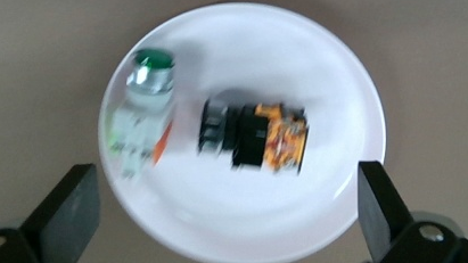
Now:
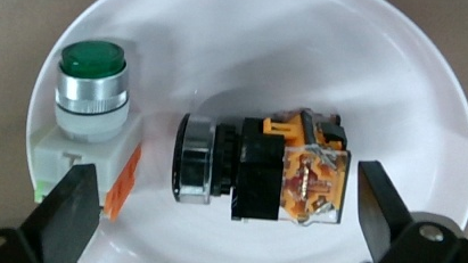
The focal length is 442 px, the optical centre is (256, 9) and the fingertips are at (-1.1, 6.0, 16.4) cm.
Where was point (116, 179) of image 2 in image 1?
[160, 137]
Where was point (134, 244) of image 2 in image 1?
[162, 190]
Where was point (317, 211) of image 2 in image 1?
[286, 164]
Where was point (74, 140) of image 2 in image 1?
[138, 110]
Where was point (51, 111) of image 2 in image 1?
[123, 90]
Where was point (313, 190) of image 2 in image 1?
[284, 150]
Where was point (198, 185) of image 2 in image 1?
[215, 141]
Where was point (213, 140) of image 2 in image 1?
[225, 115]
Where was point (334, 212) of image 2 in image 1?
[296, 165]
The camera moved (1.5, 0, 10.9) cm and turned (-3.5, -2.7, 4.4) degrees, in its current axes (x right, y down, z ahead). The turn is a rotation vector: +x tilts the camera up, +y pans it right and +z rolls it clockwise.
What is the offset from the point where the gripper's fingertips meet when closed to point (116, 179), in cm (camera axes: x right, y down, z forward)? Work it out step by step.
In image 1: (160, 137)
Lens distortion: small
With the camera's turn undone = (160, 137) rotated by (3.5, 2.7, -4.4) degrees = (192, 113)
Parallax in x = 192 - 116 = 76 px
Pixels from centre = 192 - 256 = -64 px
Depth = (focal length * move right - pixels from centre * move ahead) / parallax = (442 * 1.5 - (-64) * 10.9) / 76 = (663 - (-697.6)) / 76 = 1360.6 / 76 = 17.9 cm
Right of the camera = (x - centre x) * depth / focal length = (116 - 256) * 17.9 / 442 = -5.7 cm
Down from the camera = (y - centre y) * depth / focal length = (179 - 9) * 17.9 / 442 = 6.9 cm
From the fingertips = (right, down, depth) - fingertips = (-5.7, 6.9, 17.9) - (-1.1, 6.0, 16.4) = (-4.6, 0.9, 1.5) cm
Is that point where the fingertips would close? maybe
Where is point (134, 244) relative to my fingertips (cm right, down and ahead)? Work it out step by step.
In image 1: (162, 190)
Lens distortion: small
With the camera's turn undone = (162, 190) rotated by (3.5, 2.7, -4.4) degrees = (198, 164)
Parallax in y = 164 - 244 = -80 px
Pixels from centre = 164 - 9 = 155 px
Depth = (focal length * move down - pixels from centre * move ahead) / parallax = (442 * 0 - 155 * 10.9) / (-80) = (0 - 1689.5) / (-80) = -1689.5 / (-80) = 21.1 cm
Right of the camera = (x - centre x) * depth / focal length = (134 - 256) * 21.1 / 442 = -5.8 cm
Down from the camera = (y - centre y) * depth / focal length = (244 - 9) * 21.1 / 442 = 11.2 cm
From the fingertips = (right, down, depth) - fingertips = (-5.8, 11.2, 21.1) - (-1.1, 6.0, 16.4) = (-4.7, 5.2, 4.7) cm
Is that point where the fingertips would close? no
